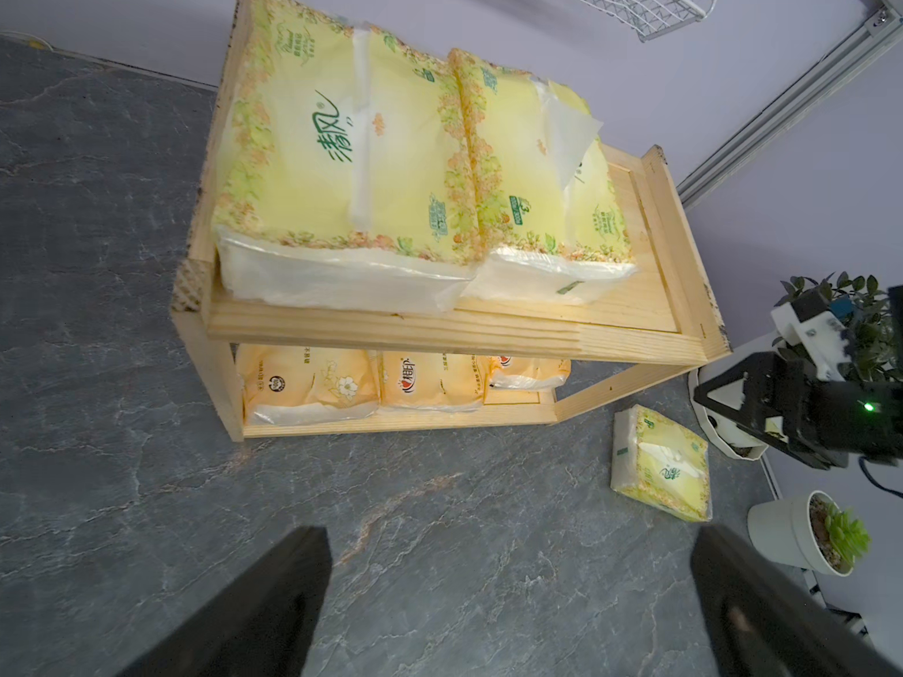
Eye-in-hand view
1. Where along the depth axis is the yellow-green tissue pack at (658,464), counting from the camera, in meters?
0.451 m
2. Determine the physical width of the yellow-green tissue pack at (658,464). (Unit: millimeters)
129 mm
